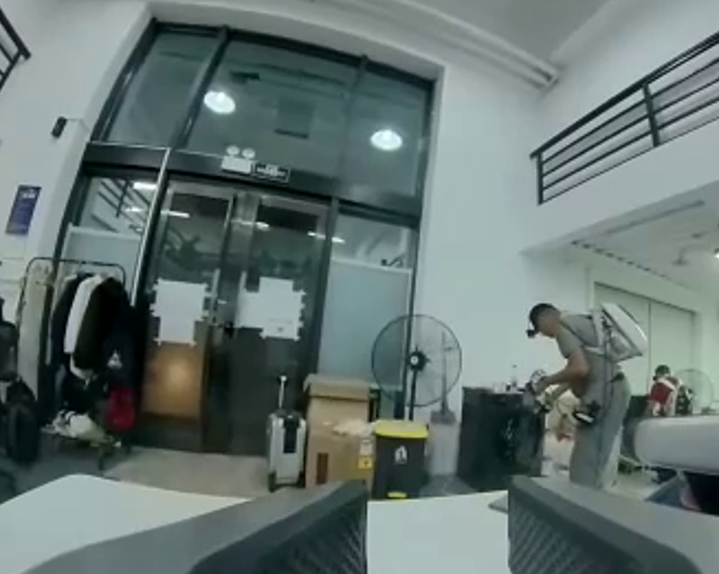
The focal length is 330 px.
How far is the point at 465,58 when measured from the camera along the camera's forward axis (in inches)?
145.48

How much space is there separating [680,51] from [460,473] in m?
4.354

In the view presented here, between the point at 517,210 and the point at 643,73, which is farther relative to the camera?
the point at 517,210

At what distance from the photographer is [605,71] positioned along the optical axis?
2667 millimetres

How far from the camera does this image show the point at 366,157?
3.654 metres

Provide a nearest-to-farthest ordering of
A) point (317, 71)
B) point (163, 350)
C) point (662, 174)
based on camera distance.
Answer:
point (662, 174), point (163, 350), point (317, 71)

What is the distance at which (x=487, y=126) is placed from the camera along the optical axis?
3.616m

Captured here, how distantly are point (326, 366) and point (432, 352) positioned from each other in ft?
3.318

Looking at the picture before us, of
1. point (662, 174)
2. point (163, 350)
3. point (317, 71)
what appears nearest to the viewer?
point (662, 174)

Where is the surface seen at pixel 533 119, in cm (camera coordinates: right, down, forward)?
(218.0, -228.0, 378.5)

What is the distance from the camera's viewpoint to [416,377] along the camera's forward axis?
2743 millimetres

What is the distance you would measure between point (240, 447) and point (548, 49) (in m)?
5.733

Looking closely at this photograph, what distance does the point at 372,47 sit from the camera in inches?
141.62

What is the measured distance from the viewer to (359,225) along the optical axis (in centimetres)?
346.4

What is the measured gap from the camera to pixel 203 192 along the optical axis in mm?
3163

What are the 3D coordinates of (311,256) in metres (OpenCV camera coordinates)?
(-0.468, -0.297, 3.272)

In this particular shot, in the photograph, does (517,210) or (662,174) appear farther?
(517,210)

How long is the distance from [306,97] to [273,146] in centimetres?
74.3

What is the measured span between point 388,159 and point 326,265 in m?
1.454

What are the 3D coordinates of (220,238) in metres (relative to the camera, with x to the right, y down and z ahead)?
(-1.299, -0.458, 3.127)

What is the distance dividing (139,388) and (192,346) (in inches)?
24.48

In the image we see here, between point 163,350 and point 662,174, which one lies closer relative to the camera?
point 662,174

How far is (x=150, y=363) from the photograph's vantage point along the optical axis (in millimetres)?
2822
